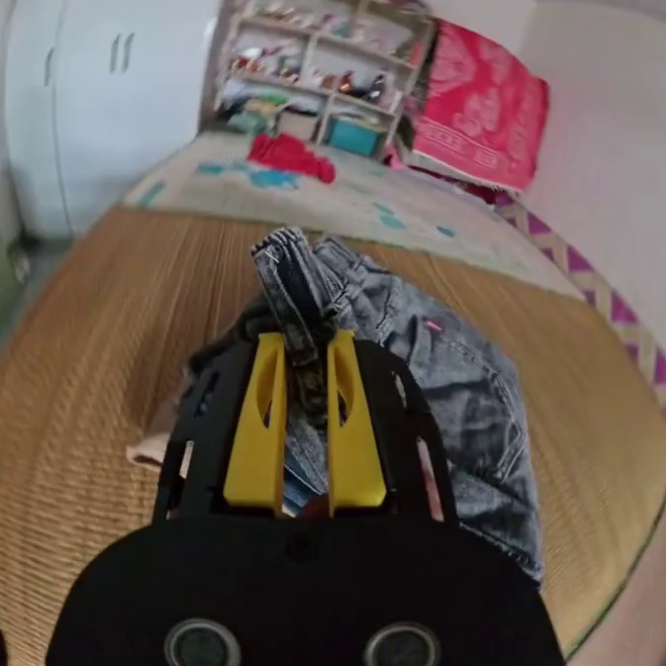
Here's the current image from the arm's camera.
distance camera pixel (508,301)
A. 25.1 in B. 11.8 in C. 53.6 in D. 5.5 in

C

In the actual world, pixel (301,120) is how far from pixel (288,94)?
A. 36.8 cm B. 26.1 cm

A

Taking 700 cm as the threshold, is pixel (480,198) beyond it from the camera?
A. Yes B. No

B

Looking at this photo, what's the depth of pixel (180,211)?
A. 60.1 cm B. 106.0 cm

B

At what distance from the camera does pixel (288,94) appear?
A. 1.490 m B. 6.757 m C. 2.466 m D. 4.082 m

C

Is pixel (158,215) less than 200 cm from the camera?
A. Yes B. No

A

